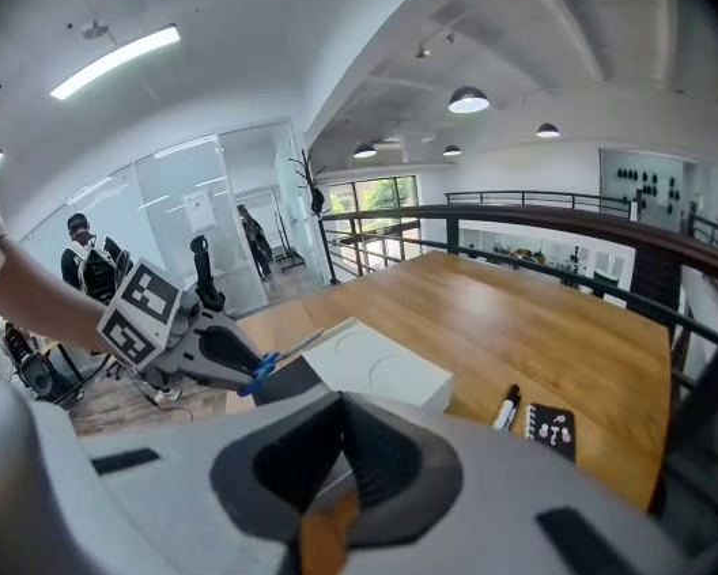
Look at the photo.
Question: Which is further into the scene, the marker seen at <509, 409> or pixel <173, 282>?
Answer: The marker seen at <509, 409>.

Question: Estimate the camera's range to pixel <492, 398>. Give it in millimeters.
Answer: Approx. 289 millimeters.

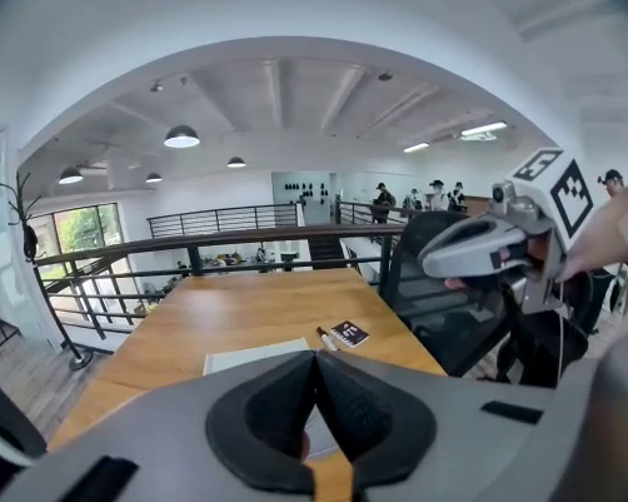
Question: Which is further into the scene, pixel <284, 175> or pixel <390, 233>?
Answer: Pixel <284, 175>.

Question: Estimate the camera's range to pixel <255, 204>. Give it in millimeters.
Answer: Approx. 6467 millimeters.

